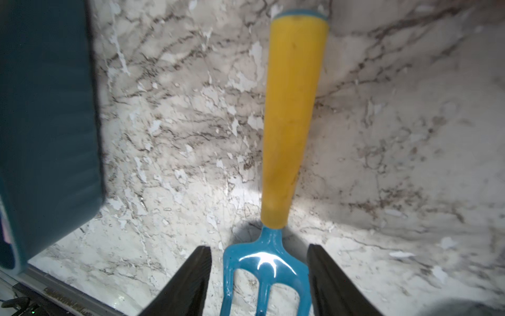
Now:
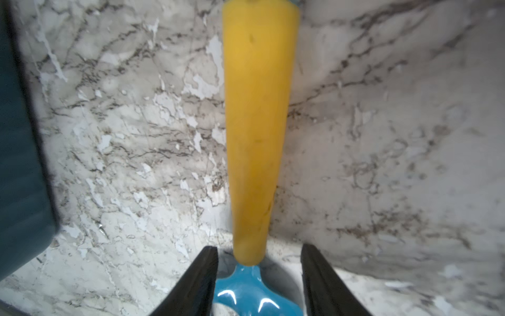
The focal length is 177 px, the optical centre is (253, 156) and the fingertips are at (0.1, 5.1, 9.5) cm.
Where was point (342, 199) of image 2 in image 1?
[354, 178]
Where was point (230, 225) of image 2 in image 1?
[257, 199]
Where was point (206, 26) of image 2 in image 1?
[251, 34]
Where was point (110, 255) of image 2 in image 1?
[147, 226]
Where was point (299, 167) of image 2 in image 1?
[319, 149]
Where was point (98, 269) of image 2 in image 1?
[134, 239]
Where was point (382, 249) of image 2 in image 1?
[388, 222]
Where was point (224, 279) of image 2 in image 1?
[250, 243]
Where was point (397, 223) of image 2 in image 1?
[401, 199]
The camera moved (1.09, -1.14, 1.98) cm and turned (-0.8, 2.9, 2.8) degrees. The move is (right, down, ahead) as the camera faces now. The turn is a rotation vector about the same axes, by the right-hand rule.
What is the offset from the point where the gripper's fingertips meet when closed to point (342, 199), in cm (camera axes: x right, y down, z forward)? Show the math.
In image 1: (354, 178)
Lens distortion: small
Corrected for the turn = (354, 178) rotated by (0.8, -2.9, -2.8) degrees = (343, 170)
Shift in y = 170 - 199 = -29 px
Pixels from centre = 170 - 156 = 14 px
Depth = (focal length · move down - pixels from centre · move ahead) / shift = (177 · (-1.14) - 14 · 1.98) / (-29) = (-201.78 - 27.72) / (-29) = -229.5 / (-29) = 7.9 cm
Right of the camera = (x - centre x) · depth / focal length = (342 - 253) · 7.9 / 177 = 4.0 cm
Down from the camera = (y - centre y) · depth / focal length = (199 - 156) · 7.9 / 177 = 1.9 cm
Offset = (right, down, depth) - fingertips = (4.0, 1.9, 7.9) - (0.1, 5.1, 9.5) = (3.9, -3.2, -1.6) cm
Would the fingertips close on that exact spot? no
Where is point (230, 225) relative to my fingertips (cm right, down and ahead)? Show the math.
In image 1: (257, 199)
Lens distortion: small
Corrected for the turn = (257, 199) rotated by (0.8, -2.9, -2.8) degrees = (250, 196)
Shift in y = 196 - 225 = -29 px
Pixels from centre = 196 - 156 = 40 px
Depth = (focal length · move down - pixels from centre · move ahead) / shift = (177 · (-1.14) - 40 · 1.98) / (-29) = (-201.78 - 79.2) / (-29) = -280.98 / (-29) = 9.7 cm
Right of the camera ≈ -1.3 cm
Down from the camera ≈ 3.5 cm
Offset = (right, down, depth) - fingertips = (-1.3, 3.5, 9.7) - (0.1, 5.1, 9.5) = (-1.4, -1.6, 0.2) cm
Would the fingertips close on that exact spot? maybe
